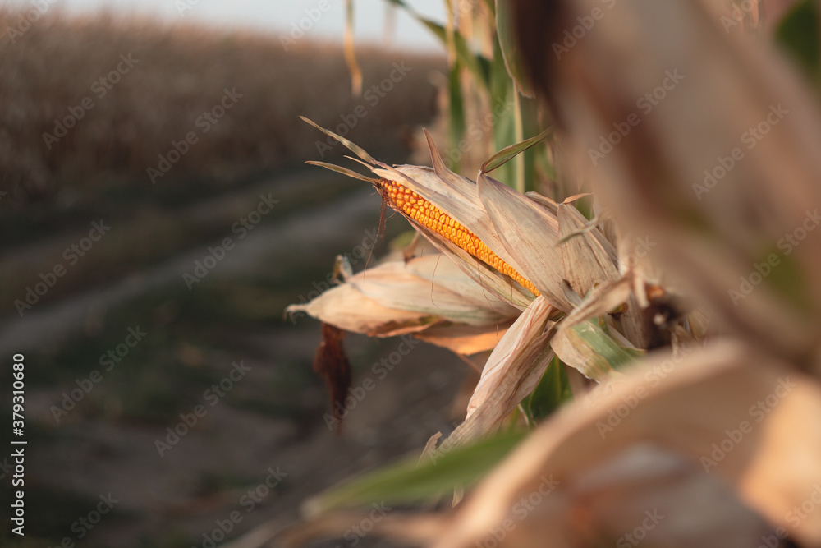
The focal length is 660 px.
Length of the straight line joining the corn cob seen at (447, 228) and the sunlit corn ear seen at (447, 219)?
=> about 8 millimetres
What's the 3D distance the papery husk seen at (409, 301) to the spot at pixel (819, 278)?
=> about 399 millimetres
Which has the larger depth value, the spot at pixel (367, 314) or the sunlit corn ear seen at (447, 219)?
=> the spot at pixel (367, 314)
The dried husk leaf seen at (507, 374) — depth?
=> about 455 millimetres
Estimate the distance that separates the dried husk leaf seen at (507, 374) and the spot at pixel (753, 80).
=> about 275 millimetres
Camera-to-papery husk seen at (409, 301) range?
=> about 593 millimetres
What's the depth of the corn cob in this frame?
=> about 500 millimetres
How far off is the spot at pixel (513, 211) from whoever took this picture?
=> about 466 millimetres
